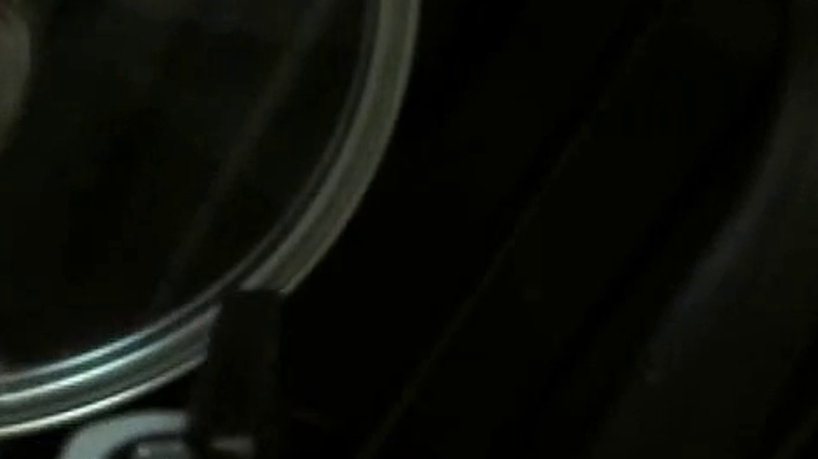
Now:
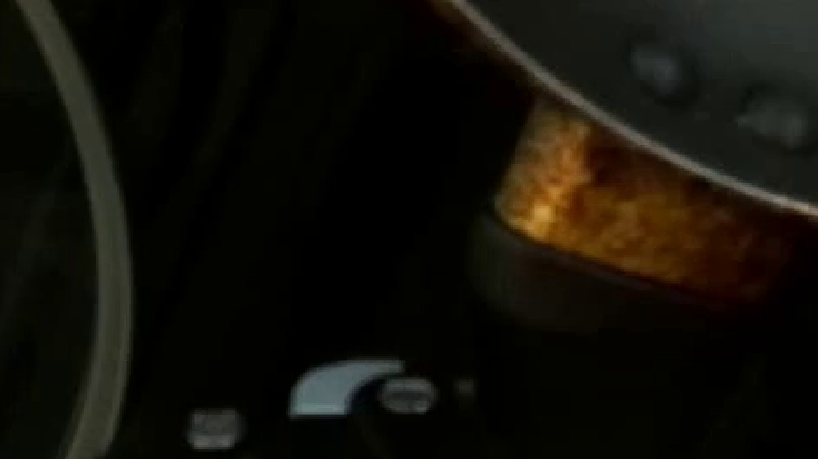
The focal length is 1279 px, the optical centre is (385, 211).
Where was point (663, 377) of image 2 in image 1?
out of view
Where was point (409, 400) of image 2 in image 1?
on the gripper
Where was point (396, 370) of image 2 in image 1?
on the gripper
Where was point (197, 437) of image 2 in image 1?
on the gripper
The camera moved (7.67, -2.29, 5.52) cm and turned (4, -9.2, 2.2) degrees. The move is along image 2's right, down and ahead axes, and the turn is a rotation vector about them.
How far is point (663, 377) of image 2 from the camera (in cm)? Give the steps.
In image 1: out of view, so can't triangulate
Depth ≈ 15.0 cm
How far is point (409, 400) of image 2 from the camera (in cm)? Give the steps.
In image 1: it moves with the camera, so can't triangulate
Depth ≈ 12.5 cm
